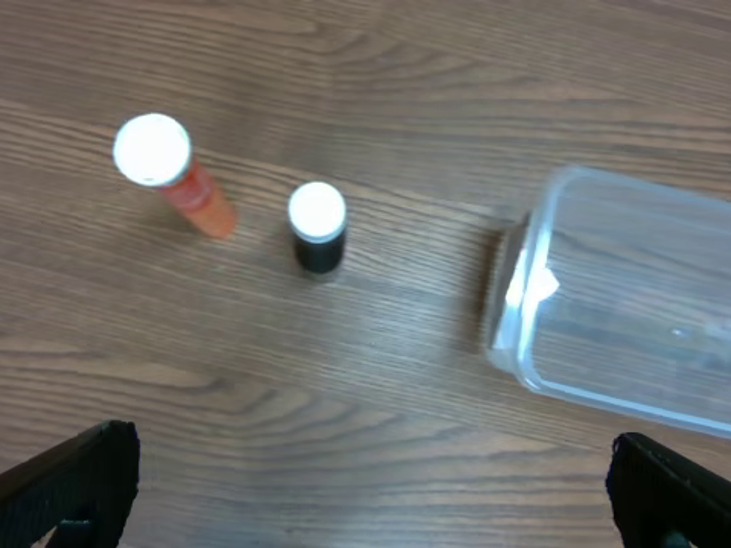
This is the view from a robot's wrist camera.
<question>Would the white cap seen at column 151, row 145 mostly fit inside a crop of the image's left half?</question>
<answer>Yes</answer>
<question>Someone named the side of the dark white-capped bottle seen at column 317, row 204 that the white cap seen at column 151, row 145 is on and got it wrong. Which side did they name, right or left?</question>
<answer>Right</answer>
